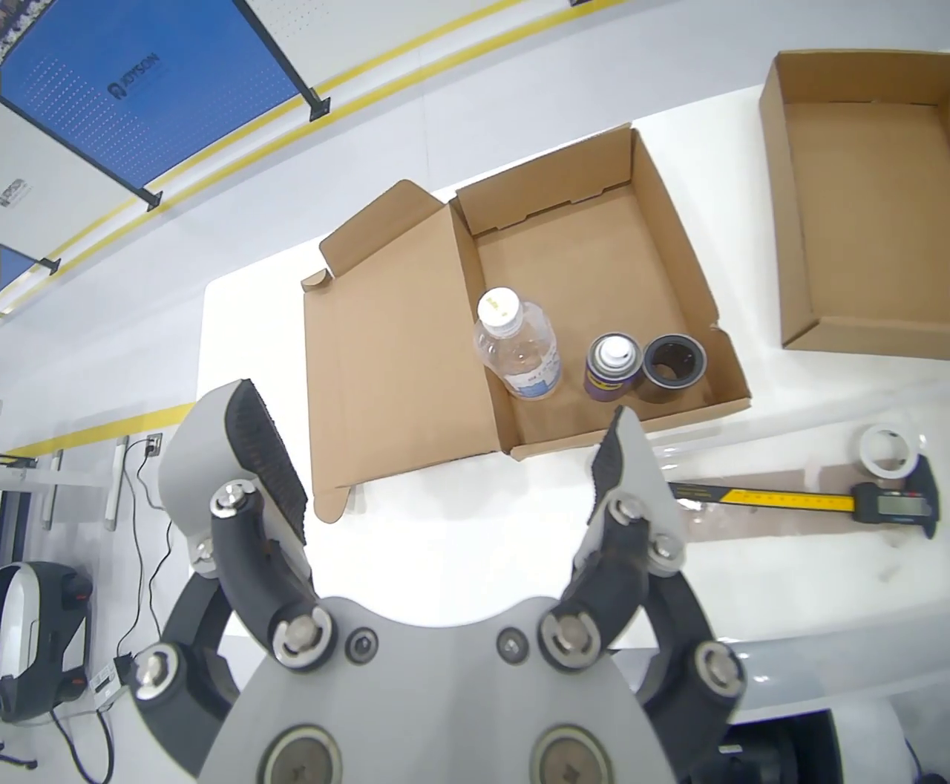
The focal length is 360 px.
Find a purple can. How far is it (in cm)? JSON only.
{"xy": [614, 358], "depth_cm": 28.5}
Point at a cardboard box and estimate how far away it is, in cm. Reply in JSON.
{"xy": [582, 229], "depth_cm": 43.2}
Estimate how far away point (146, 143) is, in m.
2.05
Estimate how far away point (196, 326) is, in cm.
188.1
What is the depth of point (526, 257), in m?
0.45
